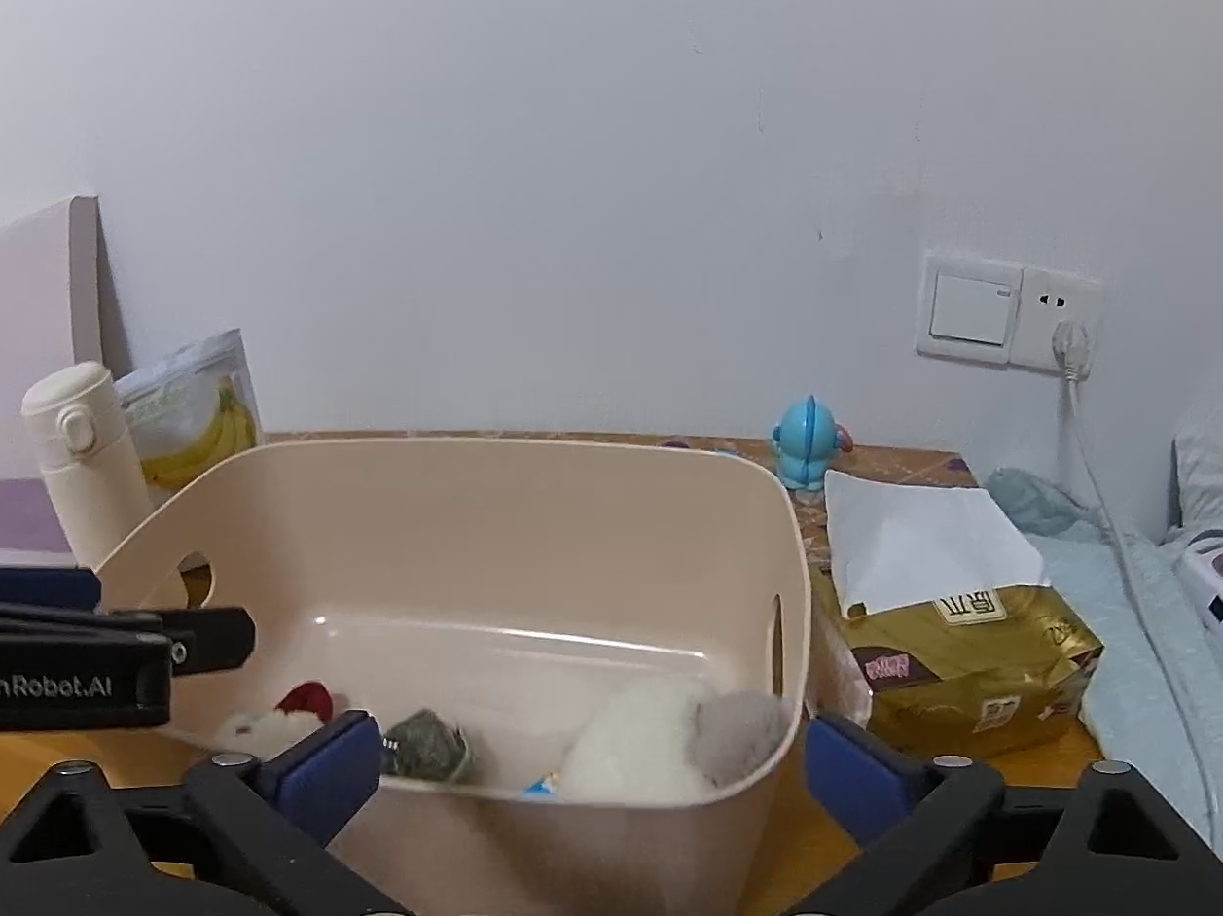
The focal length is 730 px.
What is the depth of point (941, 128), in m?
0.447
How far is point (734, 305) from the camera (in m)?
0.558
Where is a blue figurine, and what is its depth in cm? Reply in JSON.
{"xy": [806, 437], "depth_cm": 50.8}
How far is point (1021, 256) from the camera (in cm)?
48.9
